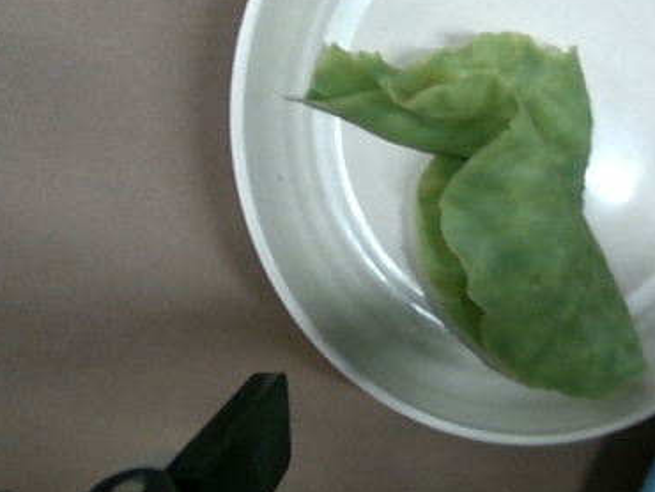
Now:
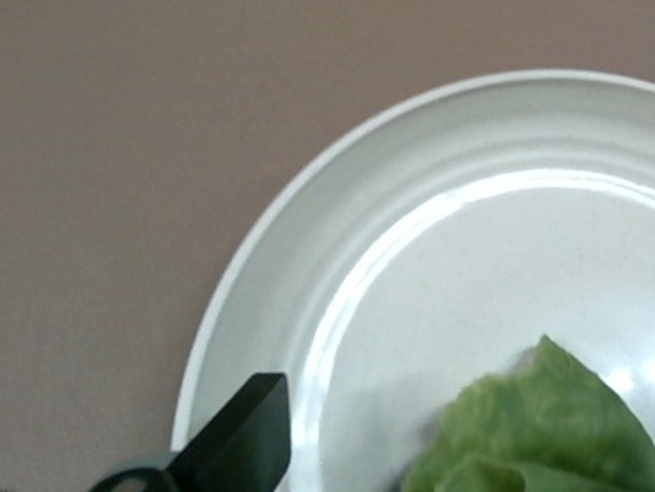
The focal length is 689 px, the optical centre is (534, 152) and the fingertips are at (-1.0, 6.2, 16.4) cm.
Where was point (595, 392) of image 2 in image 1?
[583, 107]
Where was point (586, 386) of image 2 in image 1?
[580, 99]
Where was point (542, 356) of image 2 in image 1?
[568, 57]
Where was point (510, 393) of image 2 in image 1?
[534, 59]
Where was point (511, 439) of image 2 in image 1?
[514, 87]
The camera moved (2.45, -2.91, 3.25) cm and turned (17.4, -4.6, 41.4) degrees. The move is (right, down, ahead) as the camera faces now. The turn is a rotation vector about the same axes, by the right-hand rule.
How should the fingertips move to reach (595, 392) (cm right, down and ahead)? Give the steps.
In image 1: (583, 107)
Lens distortion: small
With the camera's turn undone = (583, 107) rotated by (-17.4, 4.6, -41.4) degrees = (667, 260)
Disparity in y = 260 - 392 = -132 px
Pixels from centre = 260 - 152 = 108 px
Depth = (focal length * move down - pixels from centre * move ahead) / disparity = (689 * (-2.91) - 108 * 3.25) / (-132) = (-2004.99 - 351) / (-132) = -2355.99 / (-132) = 17.8 cm
Right of the camera = (x - centre x) * depth / focal length = (595 - 534) * 17.8 / 689 = 1.6 cm
Down from the camera = (y - centre y) * depth / focal length = (392 - 152) * 17.8 / 689 = 6.2 cm
From the fingertips = (right, down, depth) - fingertips = (1.6, 6.2, 17.8) - (-1.0, 6.2, 16.4) = (2.6, 0.0, 1.4) cm
Would the fingertips close on that exact spot? maybe
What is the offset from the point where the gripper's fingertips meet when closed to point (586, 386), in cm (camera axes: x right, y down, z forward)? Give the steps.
In image 1: (580, 99)
Lens distortion: small
With the camera's turn undone = (580, 99) rotated by (-17.4, 4.6, -41.4) degrees = (659, 256)
Disparity in y = 256 - 386 = -130 px
Pixels from centre = 256 - 152 = 104 px
Depth = (focal length * move down - pixels from centre * move ahead) / disparity = (689 * (-2.91) - 104 * 3.25) / (-130) = (-2004.99 - 338) / (-130) = -2342.99 / (-130) = 18.0 cm
Right of the camera = (x - centre x) * depth / focal length = (586 - 534) * 18.0 / 689 = 1.4 cm
Down from the camera = (y - centre y) * depth / focal length = (386 - 152) * 18.0 / 689 = 6.1 cm
From the fingertips = (right, down, depth) - fingertips = (1.4, 6.1, 18.0) - (-1.0, 6.2, 16.4) = (2.4, -0.1, 1.6) cm
Would the fingertips close on that exact spot? no
